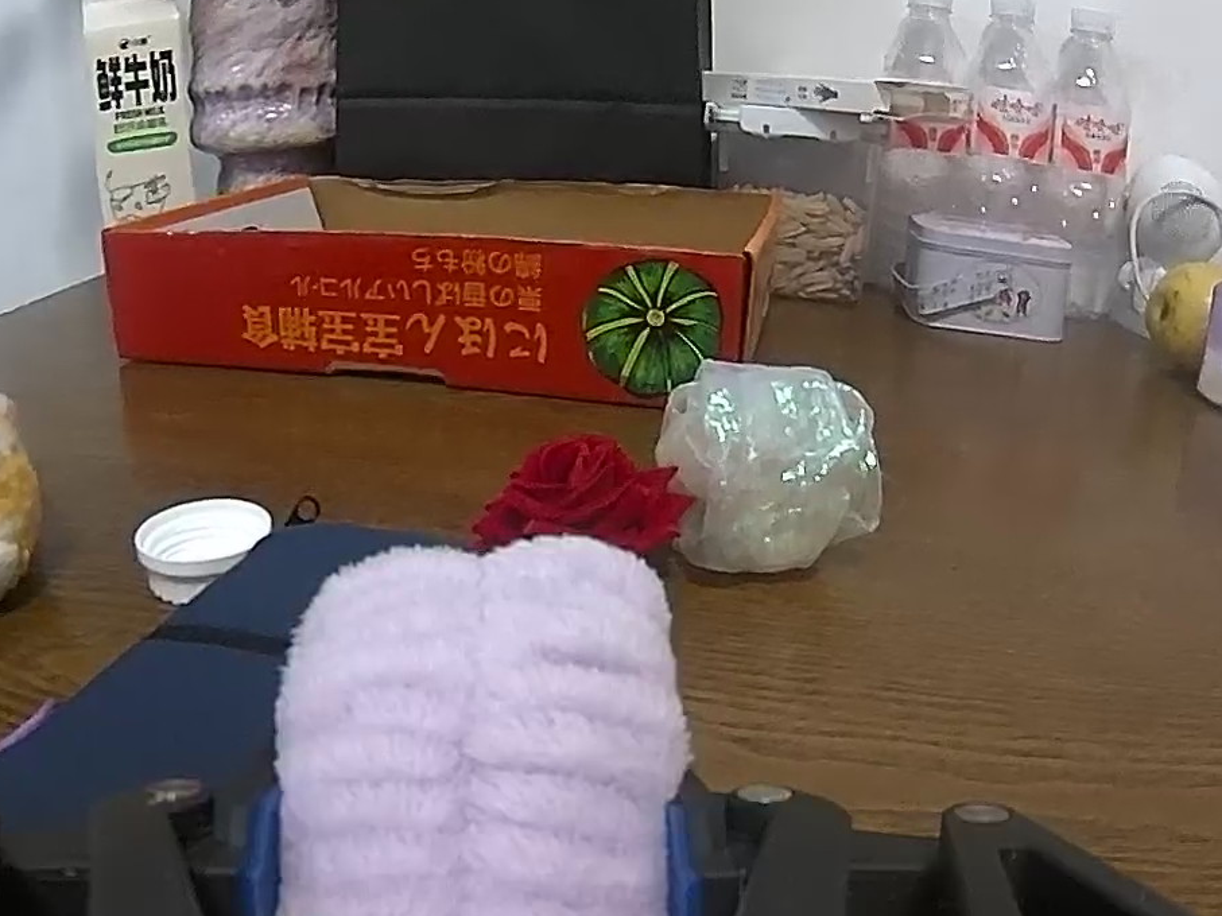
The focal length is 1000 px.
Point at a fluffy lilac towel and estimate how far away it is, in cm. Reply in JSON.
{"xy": [478, 717], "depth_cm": 10.8}
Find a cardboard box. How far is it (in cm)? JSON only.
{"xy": [569, 291], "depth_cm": 41.4}
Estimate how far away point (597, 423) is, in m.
0.412
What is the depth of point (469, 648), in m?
0.115
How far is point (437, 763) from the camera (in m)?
0.105
